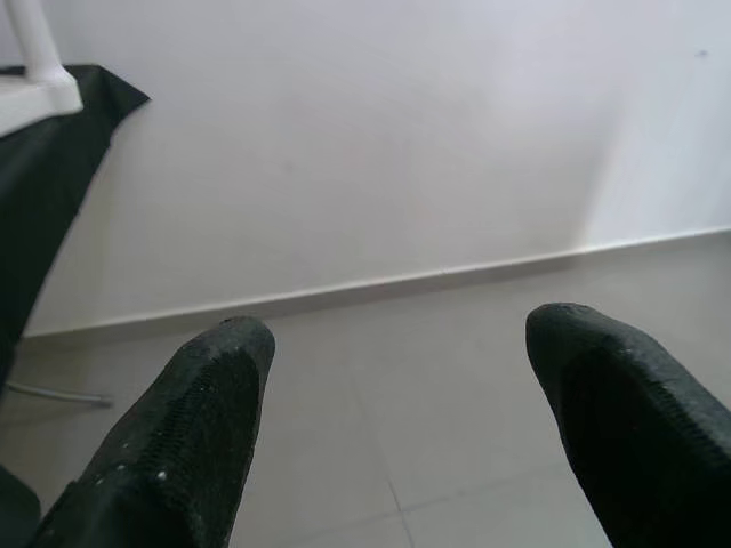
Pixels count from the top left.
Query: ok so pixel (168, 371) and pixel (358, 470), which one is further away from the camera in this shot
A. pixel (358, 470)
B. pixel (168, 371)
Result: A. pixel (358, 470)
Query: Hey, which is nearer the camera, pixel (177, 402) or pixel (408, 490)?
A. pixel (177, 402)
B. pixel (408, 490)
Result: A. pixel (177, 402)
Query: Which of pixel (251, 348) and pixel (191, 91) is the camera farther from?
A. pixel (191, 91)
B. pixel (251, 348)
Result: A. pixel (191, 91)
